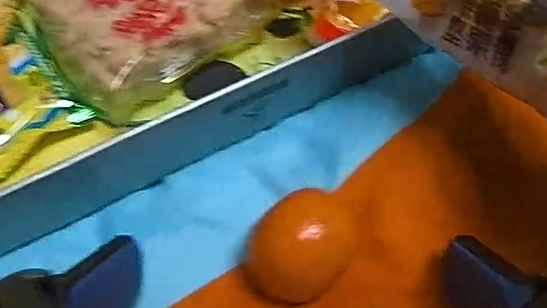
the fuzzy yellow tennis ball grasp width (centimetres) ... no fuzzy yellow tennis ball in this image
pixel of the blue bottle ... blue bottle not visible
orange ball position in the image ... column 297, row 243
